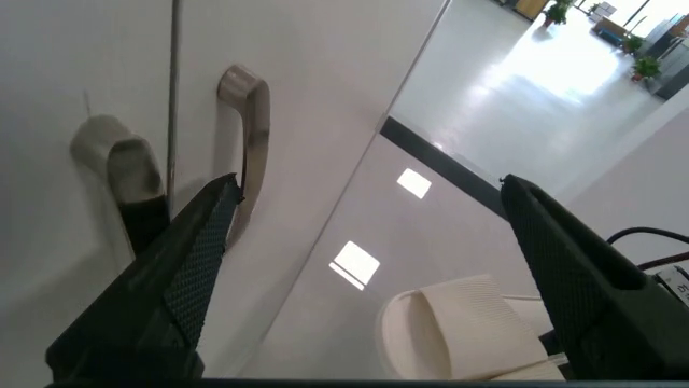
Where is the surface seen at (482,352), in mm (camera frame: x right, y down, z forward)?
(104, 115, 262)

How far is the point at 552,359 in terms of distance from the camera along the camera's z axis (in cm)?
26.5

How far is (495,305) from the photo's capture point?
0.29 m

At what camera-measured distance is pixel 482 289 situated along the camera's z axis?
30.3cm

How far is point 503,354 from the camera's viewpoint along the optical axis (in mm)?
263

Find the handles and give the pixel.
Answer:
(247,140)

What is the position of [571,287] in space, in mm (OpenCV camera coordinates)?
(58, 23, 90)

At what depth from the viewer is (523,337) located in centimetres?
27.2

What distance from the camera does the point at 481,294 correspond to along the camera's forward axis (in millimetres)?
298

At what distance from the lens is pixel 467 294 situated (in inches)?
11.68

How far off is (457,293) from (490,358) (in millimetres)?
55

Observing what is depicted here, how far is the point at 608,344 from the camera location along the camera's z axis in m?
0.08
